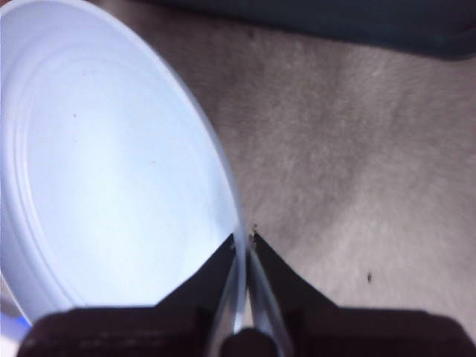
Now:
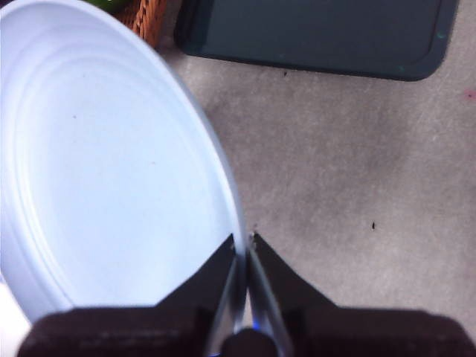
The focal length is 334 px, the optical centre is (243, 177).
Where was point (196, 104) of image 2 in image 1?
moved
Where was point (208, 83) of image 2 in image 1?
hidden
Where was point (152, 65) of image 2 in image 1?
moved
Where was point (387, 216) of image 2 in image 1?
[390, 269]
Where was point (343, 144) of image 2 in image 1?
[335, 159]
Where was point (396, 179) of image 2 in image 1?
[409, 218]
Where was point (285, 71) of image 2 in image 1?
[252, 32]
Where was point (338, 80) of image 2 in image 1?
[333, 54]
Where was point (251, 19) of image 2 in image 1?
out of view
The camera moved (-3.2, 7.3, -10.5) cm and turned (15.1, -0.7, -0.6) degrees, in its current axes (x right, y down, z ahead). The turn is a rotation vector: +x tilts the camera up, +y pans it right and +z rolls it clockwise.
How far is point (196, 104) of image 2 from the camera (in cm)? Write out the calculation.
Match in image 1: it moved, so can't triangulate
Estimated depth: about 11.4 cm
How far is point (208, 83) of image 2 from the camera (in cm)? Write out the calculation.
Match in image 1: hidden, so can't triangulate
Estimated depth: about 36.0 cm
